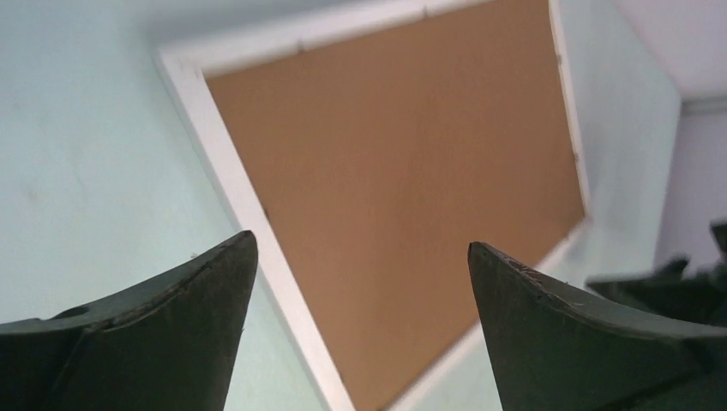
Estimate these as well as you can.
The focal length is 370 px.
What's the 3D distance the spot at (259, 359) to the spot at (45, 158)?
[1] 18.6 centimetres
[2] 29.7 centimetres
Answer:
[1] 18.6 centimetres
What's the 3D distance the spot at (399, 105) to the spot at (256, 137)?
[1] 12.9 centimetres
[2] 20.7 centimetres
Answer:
[1] 12.9 centimetres
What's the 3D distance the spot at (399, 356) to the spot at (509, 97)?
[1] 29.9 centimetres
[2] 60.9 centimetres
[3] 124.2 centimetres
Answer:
[1] 29.9 centimetres
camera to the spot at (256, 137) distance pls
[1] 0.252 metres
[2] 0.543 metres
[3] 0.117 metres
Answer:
[1] 0.252 metres
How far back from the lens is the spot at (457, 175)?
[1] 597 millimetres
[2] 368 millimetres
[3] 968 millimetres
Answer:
[2] 368 millimetres
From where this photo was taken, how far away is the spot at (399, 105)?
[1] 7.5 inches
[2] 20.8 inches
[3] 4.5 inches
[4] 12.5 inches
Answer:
[4] 12.5 inches
